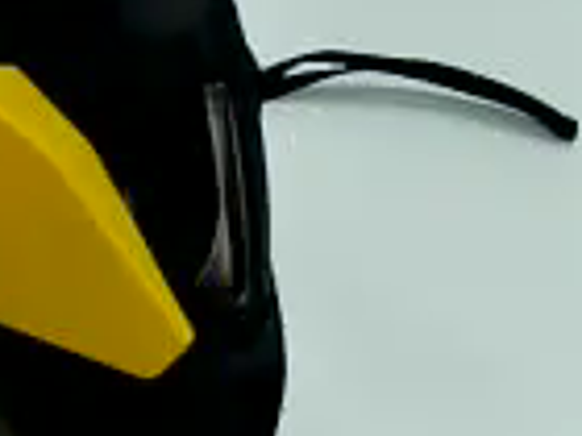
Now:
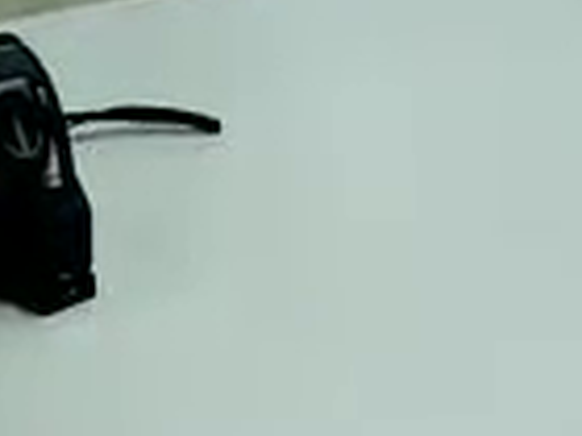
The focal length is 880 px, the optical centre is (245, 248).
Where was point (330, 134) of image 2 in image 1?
out of view
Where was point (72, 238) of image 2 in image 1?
[241, 420]
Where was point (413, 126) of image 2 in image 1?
out of view
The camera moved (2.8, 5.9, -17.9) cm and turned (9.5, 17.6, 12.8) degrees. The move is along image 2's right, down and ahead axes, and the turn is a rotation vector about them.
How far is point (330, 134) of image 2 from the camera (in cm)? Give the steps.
In image 1: out of view, so can't triangulate
Depth ≈ 44.5 cm
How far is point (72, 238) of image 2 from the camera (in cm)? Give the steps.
In image 1: (241, 420)
Lens distortion: small
Without the rotation = (241, 420) rotated by (-9.5, -17.6, -12.8) degrees = (17, 618)
Disparity in y = 618 - 238 = 380 px
Pixels from centre = 618 - 248 = 370 px
Depth = (focal length × move down - pixels from centre × move ahead) / disparity = (880 × 5.9 - 370 × (-17.9)) / 380 = (5192 - (-6623)) / 380 = 11815 / 380 = 31.1 cm
